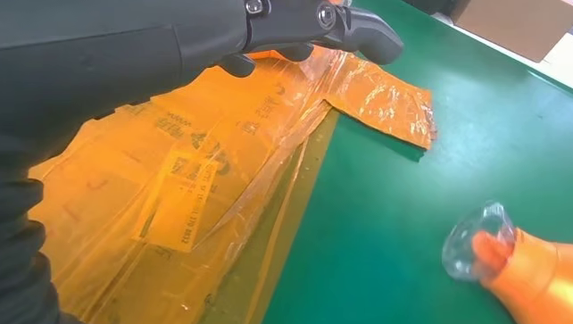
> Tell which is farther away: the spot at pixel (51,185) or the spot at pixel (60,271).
The more distant is the spot at pixel (51,185).
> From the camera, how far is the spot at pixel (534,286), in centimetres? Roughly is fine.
24 cm.
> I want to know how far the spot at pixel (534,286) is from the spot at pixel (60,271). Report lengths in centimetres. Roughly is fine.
Looks like 28 cm.
